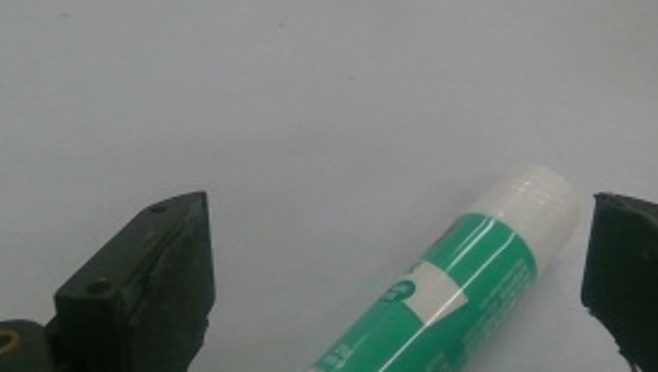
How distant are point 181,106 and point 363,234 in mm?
75

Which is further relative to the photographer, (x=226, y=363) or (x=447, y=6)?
(x=447, y=6)

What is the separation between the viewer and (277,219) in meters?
0.15

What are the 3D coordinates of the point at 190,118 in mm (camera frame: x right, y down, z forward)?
(-45, -22, 173)

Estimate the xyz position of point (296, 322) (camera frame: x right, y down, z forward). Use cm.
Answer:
(-0.8, 3.6, 13.4)

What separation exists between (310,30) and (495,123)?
7.9 cm

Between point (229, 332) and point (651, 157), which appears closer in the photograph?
point (229, 332)

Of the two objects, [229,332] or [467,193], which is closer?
[229,332]

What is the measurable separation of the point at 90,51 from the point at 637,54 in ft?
0.71

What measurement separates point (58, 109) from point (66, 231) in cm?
4.8

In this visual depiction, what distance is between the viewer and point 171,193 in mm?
155

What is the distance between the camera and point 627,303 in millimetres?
84

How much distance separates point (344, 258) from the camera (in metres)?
0.15

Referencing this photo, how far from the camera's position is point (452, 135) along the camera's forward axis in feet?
0.59

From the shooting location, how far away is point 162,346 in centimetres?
7.4

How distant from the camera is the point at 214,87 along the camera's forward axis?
18.3cm

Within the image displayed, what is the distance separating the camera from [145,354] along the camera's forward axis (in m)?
0.07
